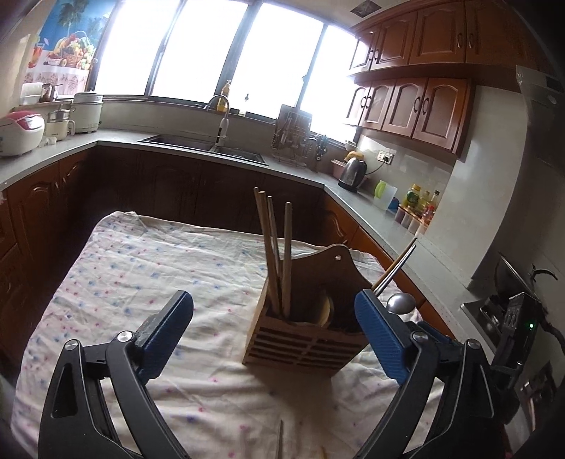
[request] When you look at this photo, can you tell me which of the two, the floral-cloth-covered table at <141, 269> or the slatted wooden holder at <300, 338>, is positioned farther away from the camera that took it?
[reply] The floral-cloth-covered table
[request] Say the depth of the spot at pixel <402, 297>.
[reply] 220 mm
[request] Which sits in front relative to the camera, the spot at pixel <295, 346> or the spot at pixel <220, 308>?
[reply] The spot at pixel <295, 346>
